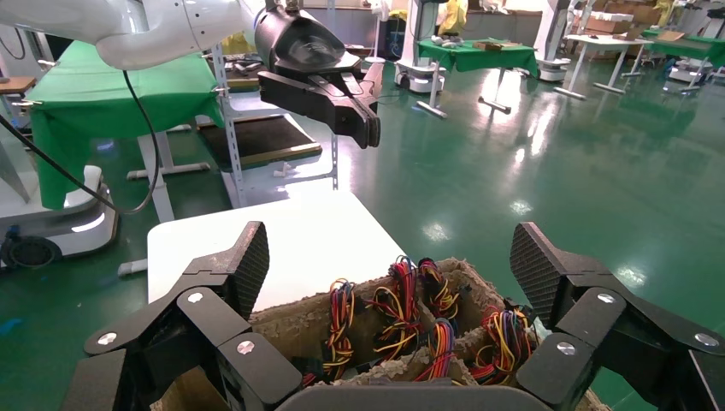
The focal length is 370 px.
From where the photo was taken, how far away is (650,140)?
2.900 metres

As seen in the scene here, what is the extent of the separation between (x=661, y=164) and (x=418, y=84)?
2.024 m

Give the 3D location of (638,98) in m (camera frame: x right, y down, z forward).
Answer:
(2.768, -1.124, 3.743)

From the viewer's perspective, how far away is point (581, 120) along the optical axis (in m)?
3.216

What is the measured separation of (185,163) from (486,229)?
193.2cm

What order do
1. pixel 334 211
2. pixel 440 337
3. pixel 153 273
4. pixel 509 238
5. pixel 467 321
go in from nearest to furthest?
pixel 440 337 → pixel 467 321 → pixel 153 273 → pixel 334 211 → pixel 509 238

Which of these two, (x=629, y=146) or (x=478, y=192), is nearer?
(x=478, y=192)

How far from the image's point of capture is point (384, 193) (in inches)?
87.46

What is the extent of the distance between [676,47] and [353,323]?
5.024 meters

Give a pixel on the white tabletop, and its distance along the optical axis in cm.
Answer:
(281, 243), 90.9 cm

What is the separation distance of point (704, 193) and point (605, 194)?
63.9 cm

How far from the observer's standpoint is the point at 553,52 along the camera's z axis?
4.007 m

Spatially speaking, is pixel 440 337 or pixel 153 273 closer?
pixel 440 337

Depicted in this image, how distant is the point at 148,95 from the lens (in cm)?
122.1

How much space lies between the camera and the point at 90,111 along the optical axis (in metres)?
1.192

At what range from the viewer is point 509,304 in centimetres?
43.0

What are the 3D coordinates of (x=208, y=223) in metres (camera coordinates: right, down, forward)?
(-0.412, 0.035, 0.977)

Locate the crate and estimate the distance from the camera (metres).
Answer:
(299, 321), 0.436 metres

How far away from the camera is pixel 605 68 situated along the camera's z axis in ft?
15.383
